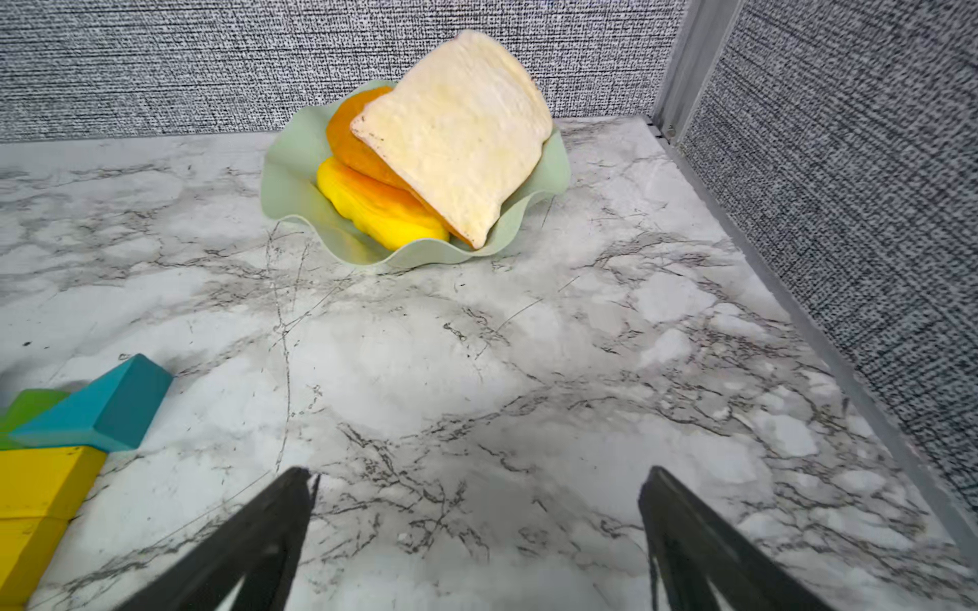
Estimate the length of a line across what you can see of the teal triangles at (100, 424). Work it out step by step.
Actual span ~ 3.5 cm
Opposite edges: (79, 390), (116, 451)
Apparent span = sqrt((116 - 79)**2 + (451 - 390)**2) = 71 px
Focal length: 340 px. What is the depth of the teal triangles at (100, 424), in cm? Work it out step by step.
Depth = focal length * actual span / apparent span = 340 * 3.5 / 71 = 16.8 cm
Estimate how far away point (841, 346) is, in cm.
25.9
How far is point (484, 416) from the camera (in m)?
0.197
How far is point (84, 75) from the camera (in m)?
0.367
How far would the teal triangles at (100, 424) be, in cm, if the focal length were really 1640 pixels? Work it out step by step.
Depth = focal length * actual span / apparent span = 1640 * 3.5 / 71 = 80.8 cm
